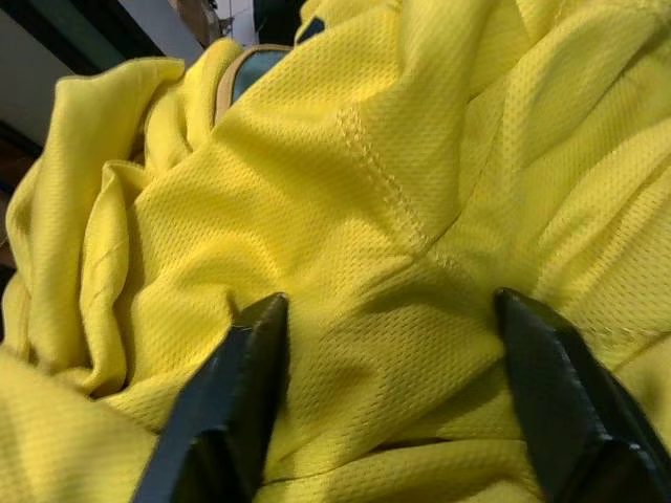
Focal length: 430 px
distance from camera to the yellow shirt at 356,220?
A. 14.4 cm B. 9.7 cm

B.

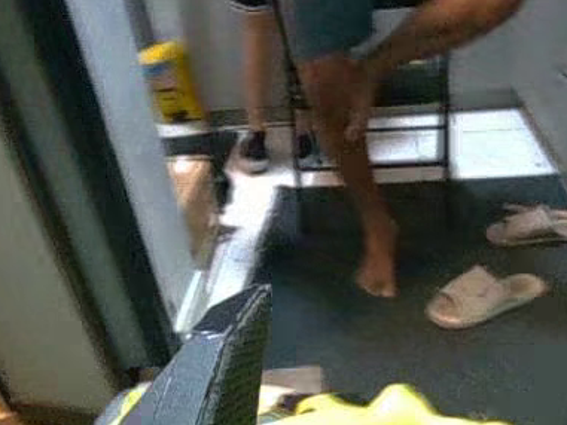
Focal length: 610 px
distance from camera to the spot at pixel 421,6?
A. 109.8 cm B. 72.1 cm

A.

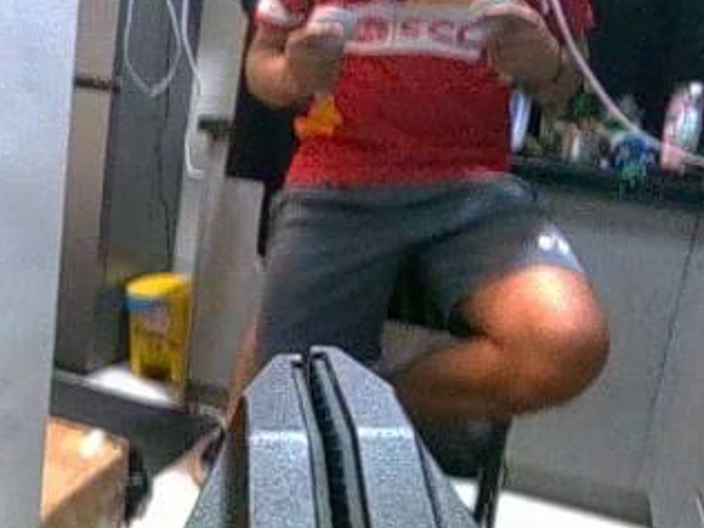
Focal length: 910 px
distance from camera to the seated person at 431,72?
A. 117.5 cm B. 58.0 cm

A.

